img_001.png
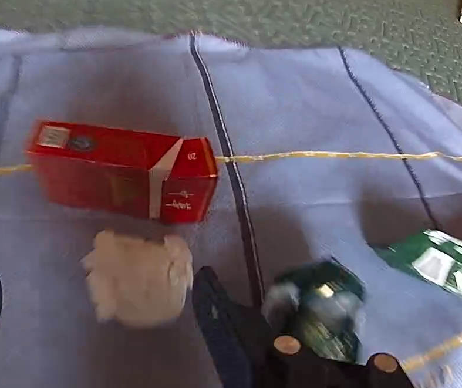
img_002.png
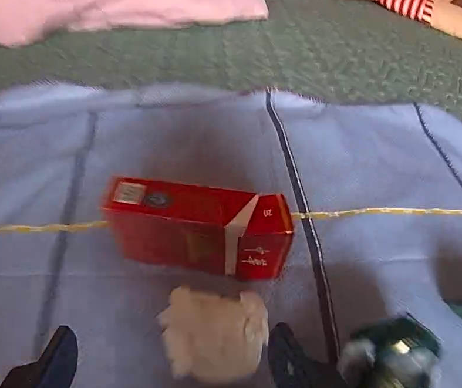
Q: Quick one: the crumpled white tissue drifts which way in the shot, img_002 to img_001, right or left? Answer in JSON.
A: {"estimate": "left"}
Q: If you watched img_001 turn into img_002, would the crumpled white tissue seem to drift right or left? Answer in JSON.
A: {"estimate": "right"}
